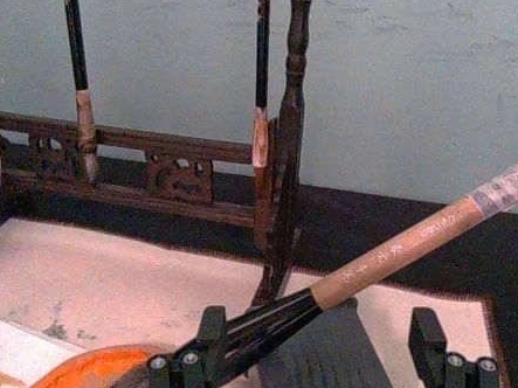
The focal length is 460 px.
Tell me the width of the tan handle located at (453, 221) in the real world.
0.5 inches
Let me know the length of the tan handle located at (453, 221).
3.2 inches
How far off is the tan handle located at (453, 221) from whoever took this picture?
7.8 inches
